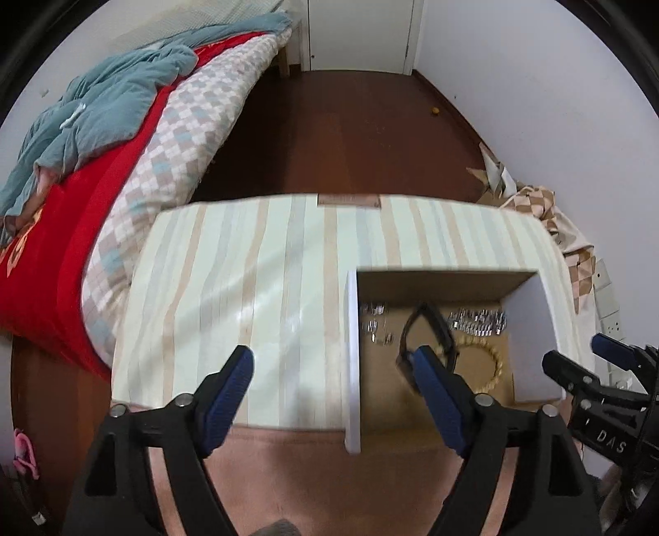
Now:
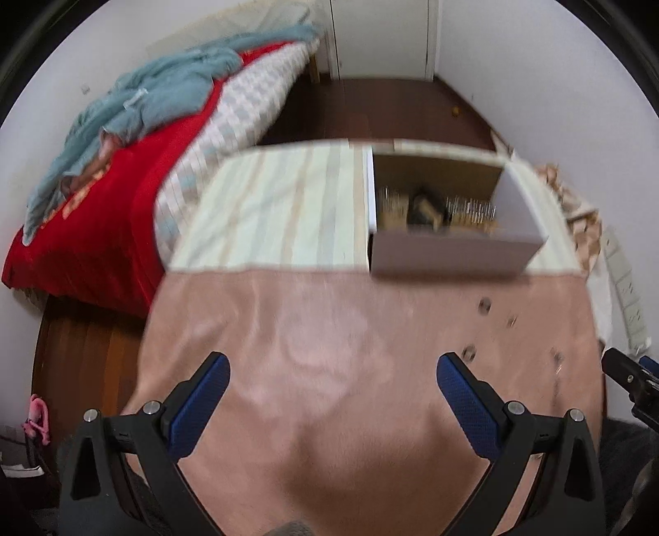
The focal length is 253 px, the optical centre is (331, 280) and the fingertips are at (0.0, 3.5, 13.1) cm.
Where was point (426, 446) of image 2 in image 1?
out of view
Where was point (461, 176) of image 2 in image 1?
[471, 285]
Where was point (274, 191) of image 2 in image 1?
[214, 294]
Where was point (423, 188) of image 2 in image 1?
[422, 304]
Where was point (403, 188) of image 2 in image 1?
[394, 300]
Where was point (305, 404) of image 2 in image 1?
out of view
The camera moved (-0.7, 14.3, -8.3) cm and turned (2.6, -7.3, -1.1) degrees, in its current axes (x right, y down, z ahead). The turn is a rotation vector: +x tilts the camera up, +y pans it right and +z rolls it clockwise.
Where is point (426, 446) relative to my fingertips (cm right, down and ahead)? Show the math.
Same point in image 1: out of view, so can't triangulate
Estimated depth ≈ 16.9 cm
Right of the camera ≈ 8.1 cm
Down from the camera ≈ 14.1 cm
Offset = (right, down, depth) - fingertips = (8.1, 14.1, 16.9) - (0.0, 3.5, 13.1) = (8.1, 10.6, 3.8) cm
Between the fingers? no
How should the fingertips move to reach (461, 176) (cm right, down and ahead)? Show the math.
Same point in image 1: (471, 285)
Lens distortion: too large to triangulate
Estimated depth ≈ 25.8 cm
Right of the camera ≈ 15.7 cm
Down from the camera ≈ -12.5 cm
Offset = (right, down, depth) - fingertips = (15.7, -12.5, 25.8) - (0.0, 3.5, 13.1) = (15.7, -16.0, 12.7) cm
Between the fingers? no
